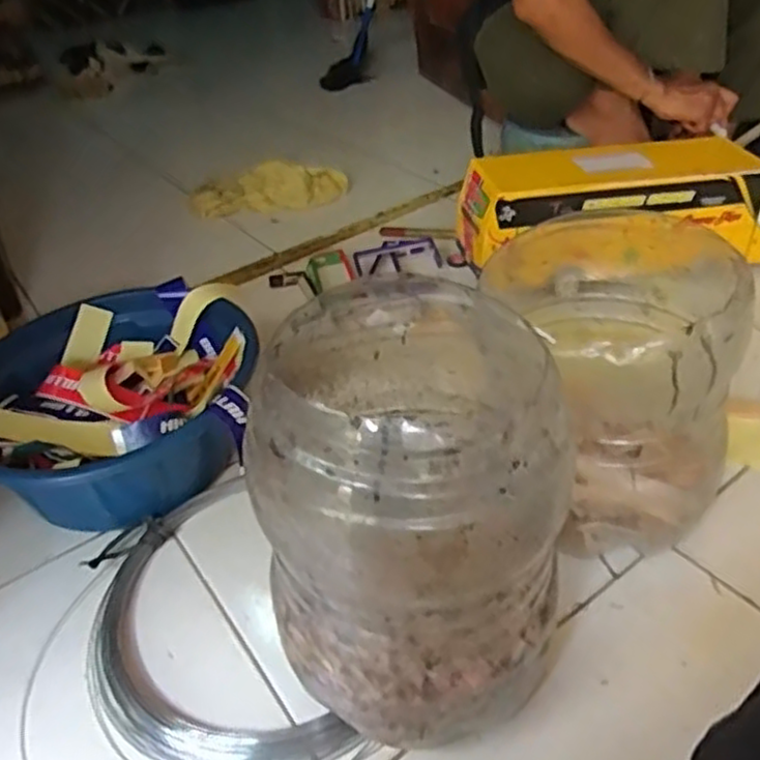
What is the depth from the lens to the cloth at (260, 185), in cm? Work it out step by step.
Opposite edges: (190, 197), (347, 178)
Real size across the line of sight ≈ 32.8 cm
Size in the image = √((347 - 190)² + (197 - 178)²) = 158 px
Focal length ≈ 730 px
Distance from the camera = focal length × real size / size in the image = 730 × 32.8 / 158 = 151.5 cm
